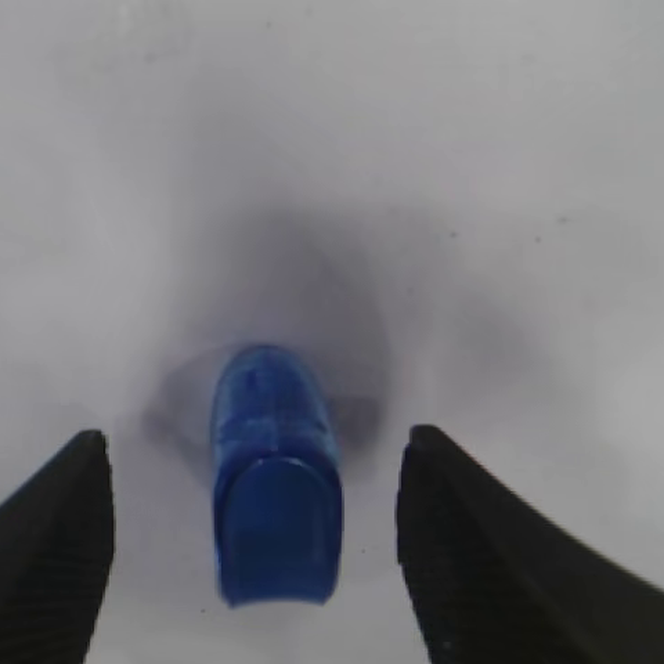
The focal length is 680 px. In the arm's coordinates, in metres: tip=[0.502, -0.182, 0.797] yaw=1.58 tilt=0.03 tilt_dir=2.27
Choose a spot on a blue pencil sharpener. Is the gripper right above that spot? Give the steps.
Blue pencil sharpener: at (274, 471)
Going straight down, the gripper lands at: (252, 449)
Offset right in the image ≈ 0.002 m
Offset up in the image ≈ 0.012 m (measured parallel to the ground, though from here the point appears below the landing spot)
Image right, in the arm's axes = (cos(yaw), sin(yaw)) = (cos(1.58), sin(1.58)) = (-0.009, 1.000)
Image up, in the arm's axes = (-sin(yaw), cos(yaw)) = (-1.000, -0.009)
Move = offset right × image right + offset up × image up = 0.002 × (-0.009, 1.000) + 0.012 × (-1.000, -0.009) = (-0.012, 0.002) m
New position = tip + move = (0.502, -0.182) + (-0.012, 0.002) = (0.490, -0.180) m
Distance to move = √((-0.012)² + 0.002²) = 0.012 m
Lined up (within 0.02 m)? 0.012 < 0.02, so yes
